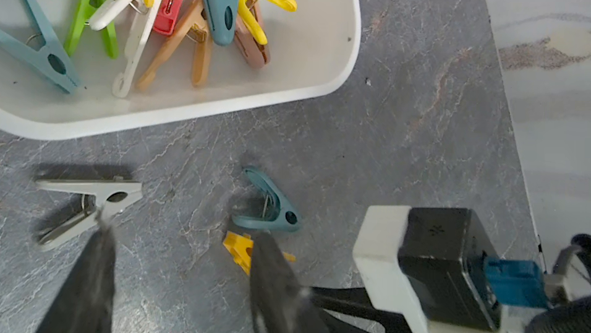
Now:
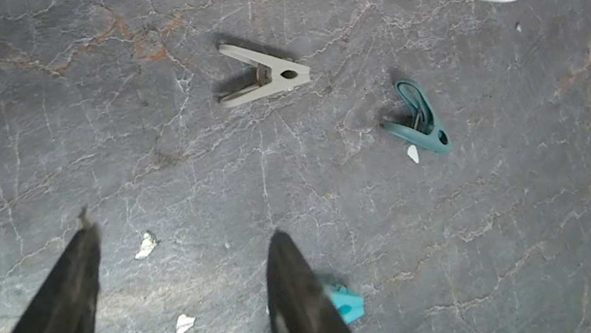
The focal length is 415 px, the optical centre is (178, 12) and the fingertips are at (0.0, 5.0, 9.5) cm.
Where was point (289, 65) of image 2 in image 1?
[117, 186]
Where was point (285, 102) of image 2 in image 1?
[121, 221]
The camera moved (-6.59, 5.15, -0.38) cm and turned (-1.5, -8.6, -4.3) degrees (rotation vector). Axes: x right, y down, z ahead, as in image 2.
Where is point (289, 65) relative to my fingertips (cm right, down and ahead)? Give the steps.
Match in image 1: (117, 186)
Lens distortion: small
With the camera's turn undone = (117, 186) rotated by (1.5, 8.6, 4.3) degrees = (168, 169)
Shift in x = 168 - 289 = -121 px
Pixels from centre = 168 - 178 = -10 px
Depth = (focal length · move right - pixels from centre · move ahead) / shift = (415 · (-6.59) - (-10) · (-0.38)) / (-121) = (-2734.85 - 3.8) / (-121) = -2738.65 / (-121) = 22.6 cm
Right of the camera ≈ 6.1 cm
Down from the camera ≈ 2.7 cm
From the fingertips = (right, down, depth) - fingertips = (6.1, 2.7, 22.6) - (0.0, 5.0, 9.5) = (6.1, -2.3, 13.1) cm
Would the fingertips close on that exact spot? no
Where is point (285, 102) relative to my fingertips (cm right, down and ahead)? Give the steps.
Match in image 1: (121, 221)
Lens distortion: small
With the camera's turn undone = (121, 221) rotated by (1.5, 8.6, 4.3) degrees = (169, 203)
Shift in x = 169 - 285 = -116 px
Pixels from centre = 169 - 178 = -9 px
Depth = (focal length · move right - pixels from centre · move ahead) / shift = (415 · (-6.59) - (-9) · (-0.38)) / (-116) = (-2734.85 - 3.42) / (-116) = -2738.27 / (-116) = 23.6 cm
Right of the camera ≈ 6.1 cm
Down from the camera ≈ 4.8 cm
From the fingertips = (right, down, depth) - fingertips = (6.1, 4.8, 23.6) - (0.0, 5.0, 9.5) = (6.1, -0.2, 14.1) cm
Would the fingertips close on that exact spot? no
